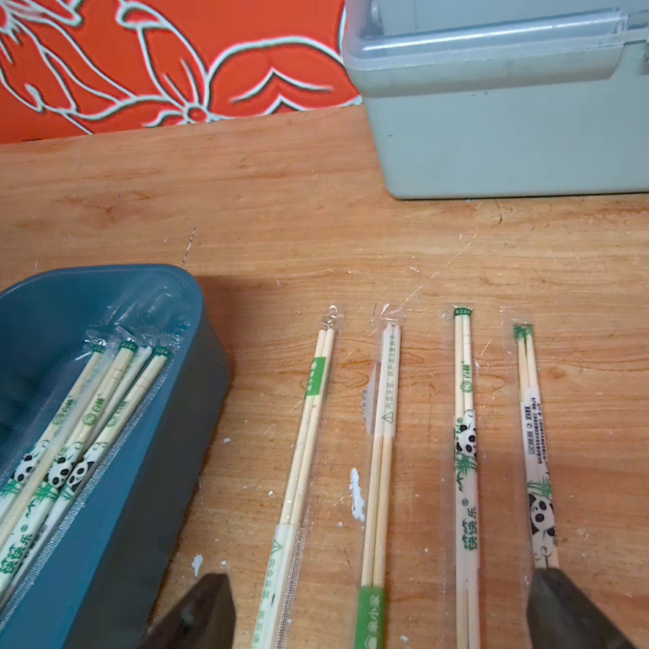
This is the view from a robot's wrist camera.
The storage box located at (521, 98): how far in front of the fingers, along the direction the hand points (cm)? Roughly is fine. Close to 24 cm.
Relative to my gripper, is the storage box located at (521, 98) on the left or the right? Easy: right.
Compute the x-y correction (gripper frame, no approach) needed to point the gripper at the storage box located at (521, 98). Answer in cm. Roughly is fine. Move 9 cm right and 11 cm up.
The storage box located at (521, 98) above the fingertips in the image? Yes.
